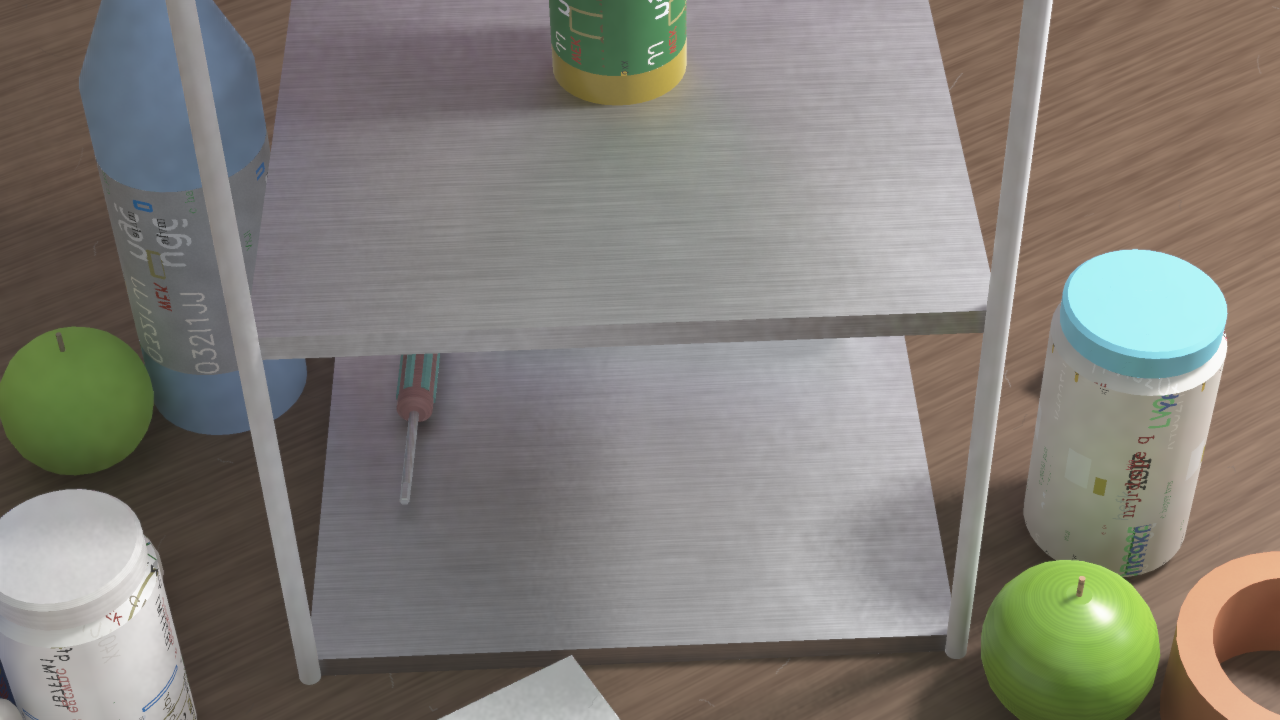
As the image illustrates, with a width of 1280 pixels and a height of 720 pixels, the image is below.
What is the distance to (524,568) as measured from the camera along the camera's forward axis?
98.3cm

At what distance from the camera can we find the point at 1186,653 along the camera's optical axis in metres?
0.896

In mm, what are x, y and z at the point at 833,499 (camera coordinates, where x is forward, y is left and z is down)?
(1010, -88, 64)

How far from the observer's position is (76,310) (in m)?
1.129

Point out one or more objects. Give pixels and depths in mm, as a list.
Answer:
- jar (1125,410): 910 mm

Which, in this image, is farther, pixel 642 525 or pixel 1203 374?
pixel 642 525

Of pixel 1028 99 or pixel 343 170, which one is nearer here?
pixel 1028 99

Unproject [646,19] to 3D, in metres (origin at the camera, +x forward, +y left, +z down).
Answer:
(0.891, -0.003, -0.137)

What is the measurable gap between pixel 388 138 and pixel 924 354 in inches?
12.65

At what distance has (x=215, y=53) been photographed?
938mm

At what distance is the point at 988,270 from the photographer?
0.838 m

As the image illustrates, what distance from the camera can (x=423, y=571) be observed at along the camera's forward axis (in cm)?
98.3

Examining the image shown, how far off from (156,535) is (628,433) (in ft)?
0.731

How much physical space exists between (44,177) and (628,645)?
0.467 metres

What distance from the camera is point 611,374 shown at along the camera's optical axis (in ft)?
3.518

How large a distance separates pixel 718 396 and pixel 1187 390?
0.795 ft

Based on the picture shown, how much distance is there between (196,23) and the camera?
719mm

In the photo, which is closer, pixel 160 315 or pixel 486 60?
pixel 486 60
